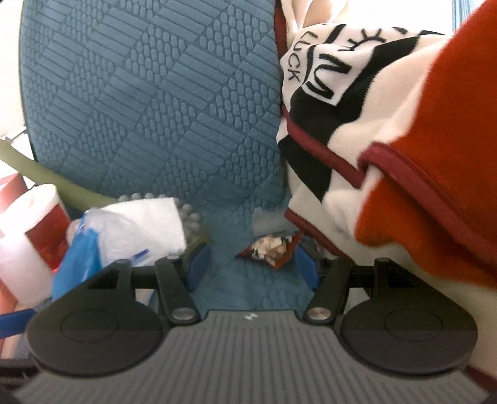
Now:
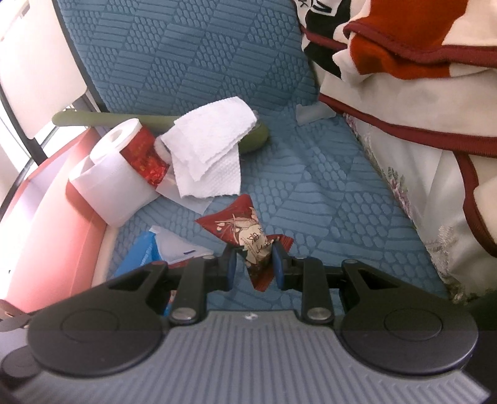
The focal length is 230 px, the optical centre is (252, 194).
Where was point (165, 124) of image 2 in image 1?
[85, 205]
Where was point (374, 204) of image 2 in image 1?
hidden
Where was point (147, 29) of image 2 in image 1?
[93, 69]
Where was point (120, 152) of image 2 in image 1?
[26, 234]
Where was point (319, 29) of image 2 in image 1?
[308, 121]
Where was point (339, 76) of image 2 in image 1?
[318, 197]
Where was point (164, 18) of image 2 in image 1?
[115, 59]
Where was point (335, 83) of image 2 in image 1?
[310, 201]
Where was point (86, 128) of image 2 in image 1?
[15, 171]
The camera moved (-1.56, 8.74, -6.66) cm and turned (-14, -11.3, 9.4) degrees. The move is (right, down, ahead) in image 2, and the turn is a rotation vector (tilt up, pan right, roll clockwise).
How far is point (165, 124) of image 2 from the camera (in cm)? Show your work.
Same point in image 1: (85, 205)
Lens distortion: too large to triangulate
Depth ≈ 31.3 cm
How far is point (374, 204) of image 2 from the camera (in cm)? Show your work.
Same point in image 1: hidden, so can't triangulate
Depth ≈ 20.7 cm
